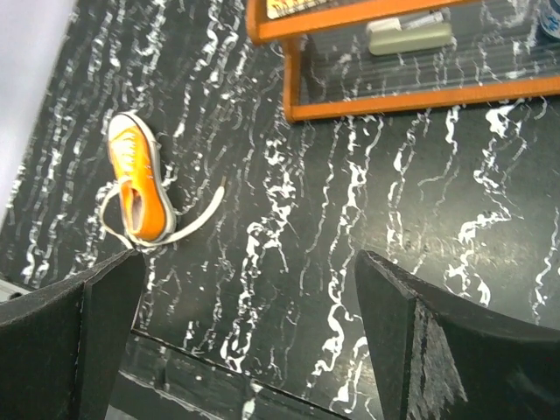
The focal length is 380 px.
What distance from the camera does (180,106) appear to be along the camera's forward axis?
67.1 cm

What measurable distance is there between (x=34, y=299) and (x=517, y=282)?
0.50 metres

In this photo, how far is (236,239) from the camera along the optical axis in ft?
1.91

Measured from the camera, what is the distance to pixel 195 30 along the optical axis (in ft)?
2.28

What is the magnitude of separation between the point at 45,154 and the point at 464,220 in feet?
2.56

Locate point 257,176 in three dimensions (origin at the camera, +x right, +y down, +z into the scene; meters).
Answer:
(-0.035, -0.052, 0.590)

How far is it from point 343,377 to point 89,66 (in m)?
0.76

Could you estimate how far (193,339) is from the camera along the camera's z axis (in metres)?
0.57

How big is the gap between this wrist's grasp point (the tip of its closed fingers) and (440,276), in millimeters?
395

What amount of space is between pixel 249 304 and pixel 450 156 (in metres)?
0.34

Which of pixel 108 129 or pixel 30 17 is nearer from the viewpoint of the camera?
pixel 108 129

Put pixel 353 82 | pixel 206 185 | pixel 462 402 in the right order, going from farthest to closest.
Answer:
pixel 206 185
pixel 353 82
pixel 462 402

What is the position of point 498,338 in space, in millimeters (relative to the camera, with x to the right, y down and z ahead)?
(35, 21, 61)

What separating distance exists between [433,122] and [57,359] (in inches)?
20.68

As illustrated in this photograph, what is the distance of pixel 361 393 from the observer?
0.48 metres

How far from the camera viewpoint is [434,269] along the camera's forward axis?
0.48 metres

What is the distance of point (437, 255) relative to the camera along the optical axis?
1.582 ft

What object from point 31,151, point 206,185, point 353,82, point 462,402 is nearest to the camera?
point 462,402

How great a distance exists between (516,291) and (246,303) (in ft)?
1.13

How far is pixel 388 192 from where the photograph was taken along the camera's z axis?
518 millimetres

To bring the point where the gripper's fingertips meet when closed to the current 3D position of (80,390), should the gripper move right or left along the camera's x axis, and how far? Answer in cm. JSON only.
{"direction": "left", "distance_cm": 3.9}

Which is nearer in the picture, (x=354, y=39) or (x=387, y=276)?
(x=387, y=276)

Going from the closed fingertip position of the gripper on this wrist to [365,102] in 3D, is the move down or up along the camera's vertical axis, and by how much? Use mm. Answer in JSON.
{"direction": "up", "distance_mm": 168}

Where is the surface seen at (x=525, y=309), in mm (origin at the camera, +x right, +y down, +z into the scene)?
(281, 114, 440)

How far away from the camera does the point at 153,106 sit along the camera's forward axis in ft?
2.27

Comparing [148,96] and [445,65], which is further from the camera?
[148,96]

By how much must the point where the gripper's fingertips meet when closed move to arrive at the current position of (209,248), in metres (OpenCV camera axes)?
(-0.098, 0.042, 0.444)
